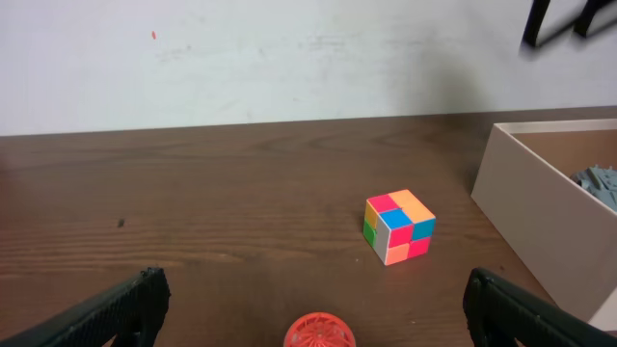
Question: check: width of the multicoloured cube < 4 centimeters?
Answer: no

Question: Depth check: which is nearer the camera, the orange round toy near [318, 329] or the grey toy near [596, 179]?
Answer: orange round toy

